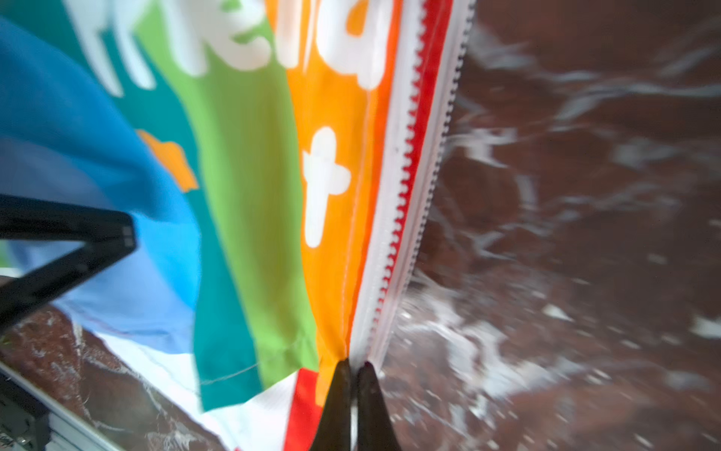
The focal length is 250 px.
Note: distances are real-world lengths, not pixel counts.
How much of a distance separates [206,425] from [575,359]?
23.6 cm

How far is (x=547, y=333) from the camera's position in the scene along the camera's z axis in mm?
111

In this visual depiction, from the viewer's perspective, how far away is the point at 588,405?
115 millimetres

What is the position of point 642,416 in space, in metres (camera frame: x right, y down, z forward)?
(0.119, 0.075, 0.111)

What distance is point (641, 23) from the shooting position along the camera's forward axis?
0.264 ft

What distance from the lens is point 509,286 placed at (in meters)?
0.11

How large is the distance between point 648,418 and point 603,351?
0.04 metres

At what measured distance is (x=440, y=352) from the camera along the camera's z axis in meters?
0.12

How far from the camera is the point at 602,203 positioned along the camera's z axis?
0.311 feet

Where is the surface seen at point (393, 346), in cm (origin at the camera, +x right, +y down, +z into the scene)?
(1.6, 5.7, 12.9)

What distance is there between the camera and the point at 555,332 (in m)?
0.11

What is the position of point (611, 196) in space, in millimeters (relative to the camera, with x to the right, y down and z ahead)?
(89, -10, 94)

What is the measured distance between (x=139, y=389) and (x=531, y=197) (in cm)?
28.9

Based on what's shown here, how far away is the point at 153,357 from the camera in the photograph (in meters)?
0.17

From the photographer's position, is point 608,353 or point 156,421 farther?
point 156,421

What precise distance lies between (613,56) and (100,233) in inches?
6.96

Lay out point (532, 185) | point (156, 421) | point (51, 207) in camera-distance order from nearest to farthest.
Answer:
point (51, 207), point (532, 185), point (156, 421)

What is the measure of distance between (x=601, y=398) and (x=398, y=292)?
3.79 inches

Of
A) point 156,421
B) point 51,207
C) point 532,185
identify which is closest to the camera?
point 51,207

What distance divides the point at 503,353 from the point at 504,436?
0.05 metres

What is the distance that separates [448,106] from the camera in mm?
96

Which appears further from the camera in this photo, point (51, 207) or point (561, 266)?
point (561, 266)
